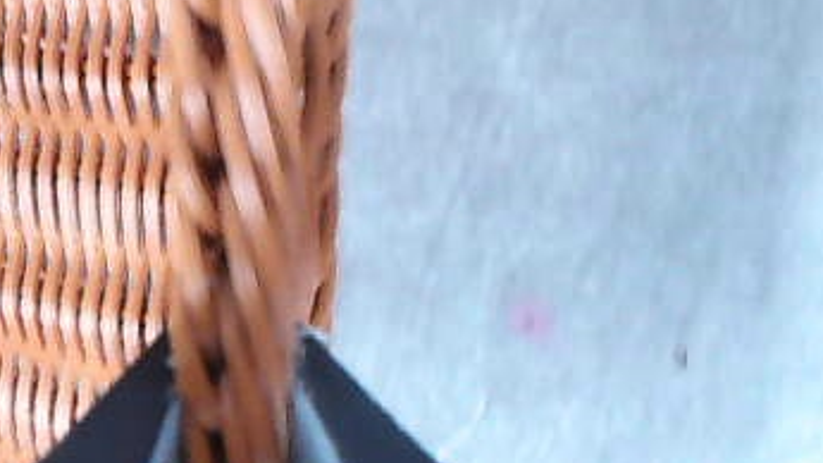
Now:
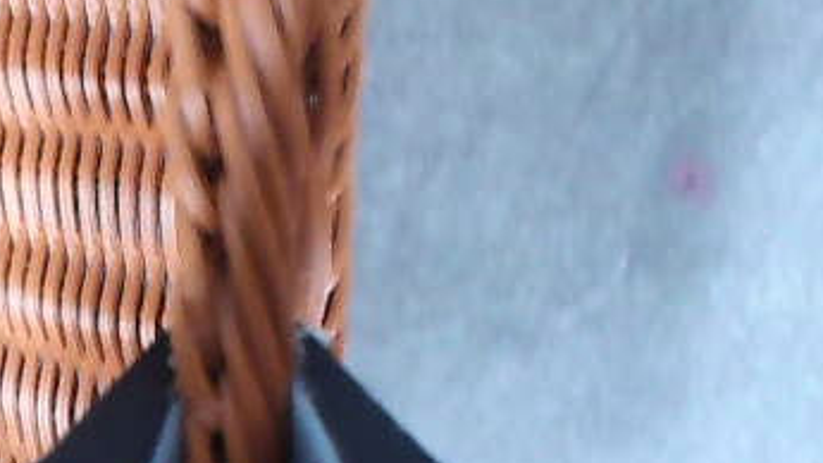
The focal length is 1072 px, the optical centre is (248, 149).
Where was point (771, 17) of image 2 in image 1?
[577, 170]
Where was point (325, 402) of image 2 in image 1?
on the gripper
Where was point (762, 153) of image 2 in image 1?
[588, 294]
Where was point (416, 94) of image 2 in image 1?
hidden
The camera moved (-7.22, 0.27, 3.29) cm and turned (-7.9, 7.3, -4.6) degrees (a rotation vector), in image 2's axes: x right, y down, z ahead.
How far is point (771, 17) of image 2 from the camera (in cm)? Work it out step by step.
Same point in image 1: (577, 170)
Lens distortion: small
Without the rotation = (577, 170) rotated by (7.9, -7.3, 4.6) degrees = (437, 44)
Shift in x = 437 − 771 = -334 px
Pixels from centre = 437 − 248 = 189 px
Depth = (focal length × move right − pixels from centre × move ahead) ÷ shift = (1072 × (-7.22) − 189 × 3.29) ÷ (-334) = (-7739.84 − 621.81) ÷ (-334) = -8361.65 ÷ (-334) = 25.0 cm
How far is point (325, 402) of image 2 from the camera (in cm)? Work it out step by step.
Same point in image 1: it moves with the camera, so can't triangulate
Depth by eye ≈ 10.8 cm
